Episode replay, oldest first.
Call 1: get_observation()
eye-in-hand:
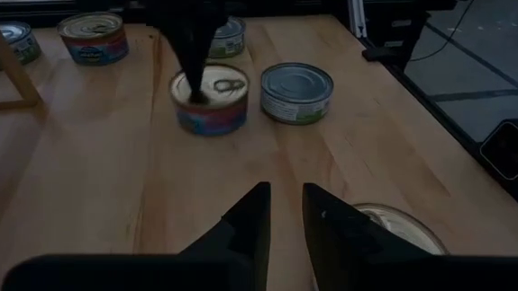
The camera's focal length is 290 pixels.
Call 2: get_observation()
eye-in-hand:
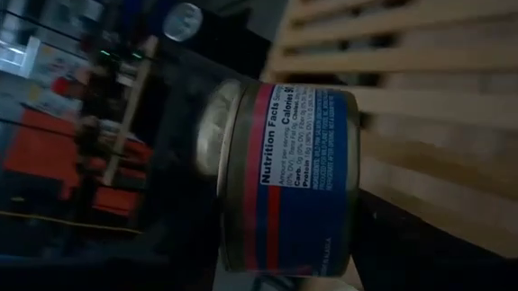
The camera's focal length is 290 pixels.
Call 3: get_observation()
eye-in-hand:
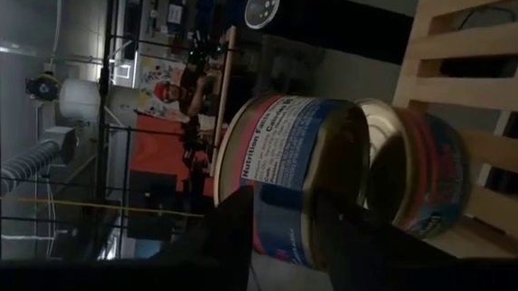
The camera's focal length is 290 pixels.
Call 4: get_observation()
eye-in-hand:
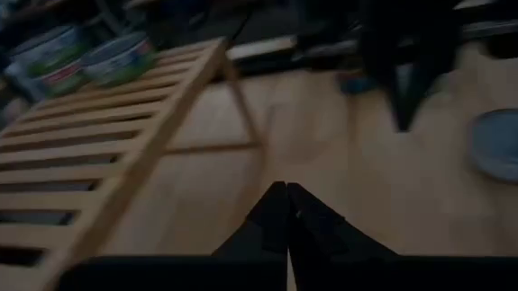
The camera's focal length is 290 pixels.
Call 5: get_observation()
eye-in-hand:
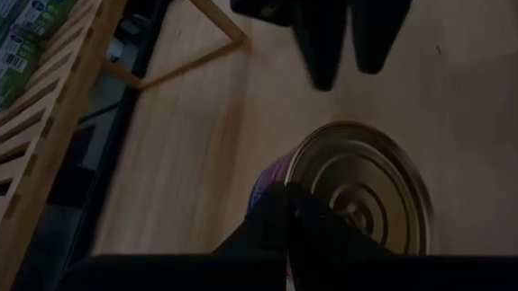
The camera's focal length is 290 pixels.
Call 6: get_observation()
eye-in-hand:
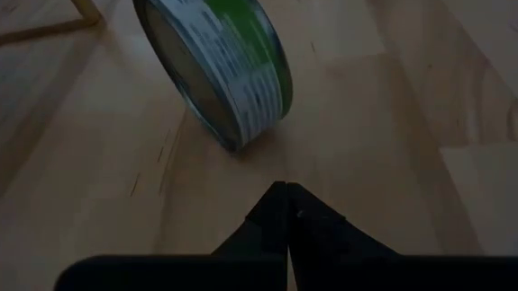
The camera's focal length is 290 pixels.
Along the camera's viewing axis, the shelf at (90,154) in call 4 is 236 mm out.
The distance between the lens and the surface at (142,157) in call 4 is 218 mm.
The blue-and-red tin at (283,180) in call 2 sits 87 mm from the camera.
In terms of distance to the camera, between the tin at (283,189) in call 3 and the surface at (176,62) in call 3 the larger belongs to the surface at (176,62) in call 3.
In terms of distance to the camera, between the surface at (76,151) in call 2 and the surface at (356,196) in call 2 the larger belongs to the surface at (76,151) in call 2.
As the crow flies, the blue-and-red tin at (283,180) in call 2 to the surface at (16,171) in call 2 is 3352 mm.
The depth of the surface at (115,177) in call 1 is 273 mm.
